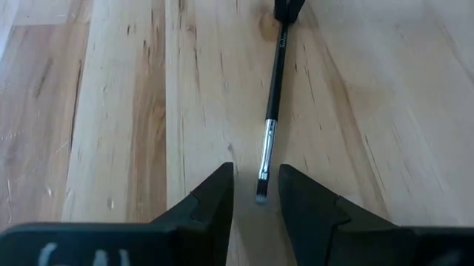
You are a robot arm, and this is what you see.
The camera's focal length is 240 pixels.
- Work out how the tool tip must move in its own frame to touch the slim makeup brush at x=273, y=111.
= right by 0.7 cm / up by 2.6 cm / forward by 2.0 cm
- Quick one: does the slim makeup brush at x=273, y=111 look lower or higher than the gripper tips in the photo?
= higher
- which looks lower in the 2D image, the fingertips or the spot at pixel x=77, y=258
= the spot at pixel x=77, y=258
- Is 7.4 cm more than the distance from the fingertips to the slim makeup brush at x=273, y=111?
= yep
